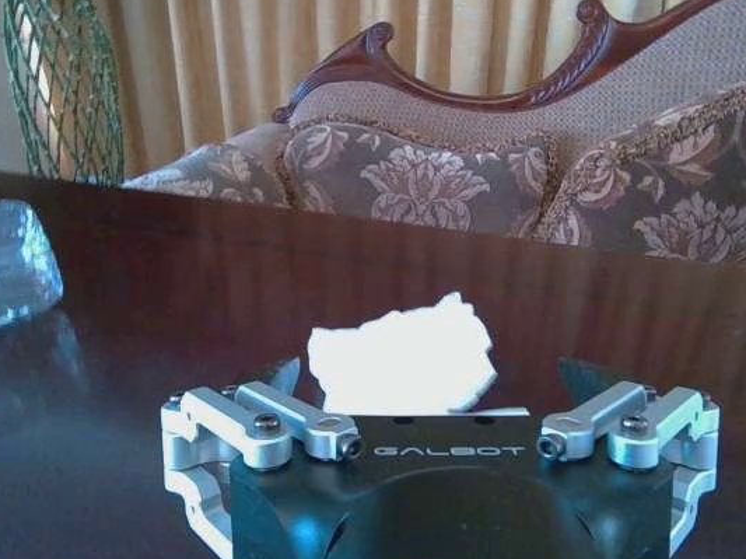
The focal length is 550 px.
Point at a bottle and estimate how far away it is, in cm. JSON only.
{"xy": [10, 269], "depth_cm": 28.1}
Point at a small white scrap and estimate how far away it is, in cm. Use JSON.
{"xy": [412, 363], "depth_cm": 22.1}
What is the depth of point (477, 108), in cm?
152.8
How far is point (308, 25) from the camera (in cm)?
214.5
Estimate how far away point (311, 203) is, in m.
1.405
